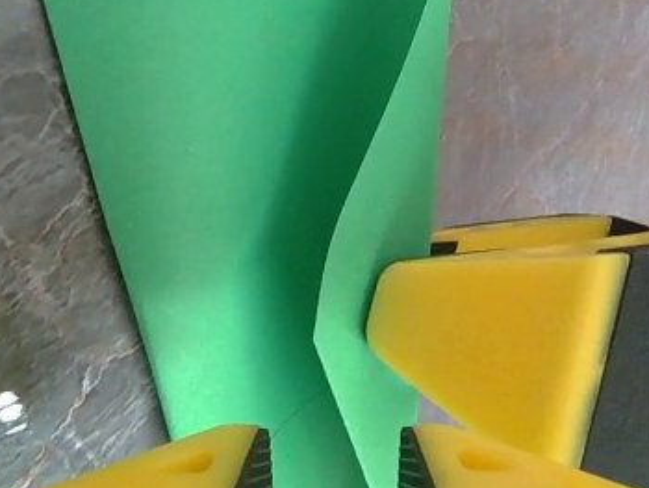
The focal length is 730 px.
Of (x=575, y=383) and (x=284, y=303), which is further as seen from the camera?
(x=284, y=303)

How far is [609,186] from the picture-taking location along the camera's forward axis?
322mm

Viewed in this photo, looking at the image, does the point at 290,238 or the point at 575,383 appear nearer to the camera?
the point at 575,383

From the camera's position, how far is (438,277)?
0.115 metres

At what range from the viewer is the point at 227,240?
0.114 metres

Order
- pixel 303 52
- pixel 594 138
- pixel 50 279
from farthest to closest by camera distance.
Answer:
pixel 594 138, pixel 303 52, pixel 50 279

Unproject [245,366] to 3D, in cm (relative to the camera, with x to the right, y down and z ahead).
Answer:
(-1.3, 2.0, 12.4)

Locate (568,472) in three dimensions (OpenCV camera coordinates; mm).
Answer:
(25, 23, 77)

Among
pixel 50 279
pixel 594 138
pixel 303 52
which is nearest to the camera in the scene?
pixel 50 279

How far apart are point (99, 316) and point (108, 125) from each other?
0.089ft

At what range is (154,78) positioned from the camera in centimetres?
9.7

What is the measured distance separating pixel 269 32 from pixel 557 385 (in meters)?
0.066

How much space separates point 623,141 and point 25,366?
0.973ft

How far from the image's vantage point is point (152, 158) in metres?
0.100

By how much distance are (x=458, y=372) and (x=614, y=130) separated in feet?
0.760

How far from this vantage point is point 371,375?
0.420ft

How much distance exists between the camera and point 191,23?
9.9cm

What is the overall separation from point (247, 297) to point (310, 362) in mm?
21

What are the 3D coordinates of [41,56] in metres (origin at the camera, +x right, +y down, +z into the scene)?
(-0.034, -0.022, 0.085)

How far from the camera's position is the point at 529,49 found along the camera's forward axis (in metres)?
0.210

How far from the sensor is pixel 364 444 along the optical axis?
129 mm

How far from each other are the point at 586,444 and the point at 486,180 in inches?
4.44
